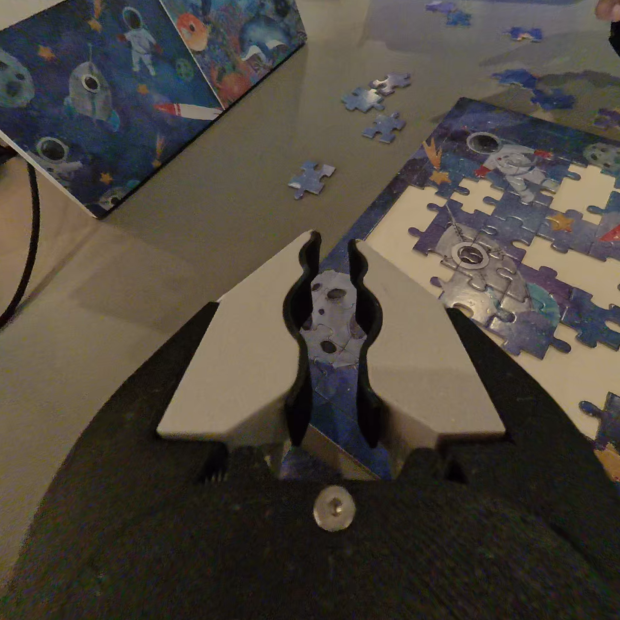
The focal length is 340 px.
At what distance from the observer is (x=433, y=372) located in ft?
0.249

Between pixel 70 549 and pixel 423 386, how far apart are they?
2.48 inches

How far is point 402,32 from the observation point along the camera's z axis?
1.146ft

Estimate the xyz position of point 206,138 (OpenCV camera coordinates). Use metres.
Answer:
(-0.090, -0.155, 0.301)

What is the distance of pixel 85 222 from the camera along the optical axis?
27.0 centimetres

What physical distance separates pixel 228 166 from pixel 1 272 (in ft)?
0.568

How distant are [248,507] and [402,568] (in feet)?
0.074

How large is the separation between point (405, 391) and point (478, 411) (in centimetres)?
1.4

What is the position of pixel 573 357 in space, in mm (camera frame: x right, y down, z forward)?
(142, 24, 175)

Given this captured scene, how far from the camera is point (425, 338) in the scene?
8.4cm

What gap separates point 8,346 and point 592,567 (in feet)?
0.929

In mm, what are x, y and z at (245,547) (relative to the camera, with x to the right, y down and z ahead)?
(-8, 31, 51)

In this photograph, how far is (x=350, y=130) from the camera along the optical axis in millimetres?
283

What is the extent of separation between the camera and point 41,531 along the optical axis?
5.9 cm

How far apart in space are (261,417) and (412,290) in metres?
0.055

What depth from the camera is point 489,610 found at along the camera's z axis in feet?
0.143

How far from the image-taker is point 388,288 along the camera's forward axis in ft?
0.331

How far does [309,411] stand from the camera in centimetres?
16.8
